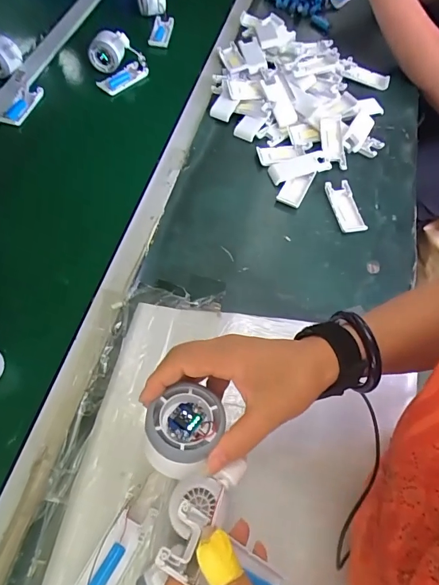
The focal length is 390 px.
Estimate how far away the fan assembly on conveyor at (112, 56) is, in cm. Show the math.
Edges: (98, 32), (130, 87)
Actual span: about 12.2 cm
Span in pixels = sqrt((130 - 98)^2 + (87 - 32)^2) = 64 px
Depth = focal length * actual span / span in pixels = 390 * 12.2 / 64 = 74.3 cm
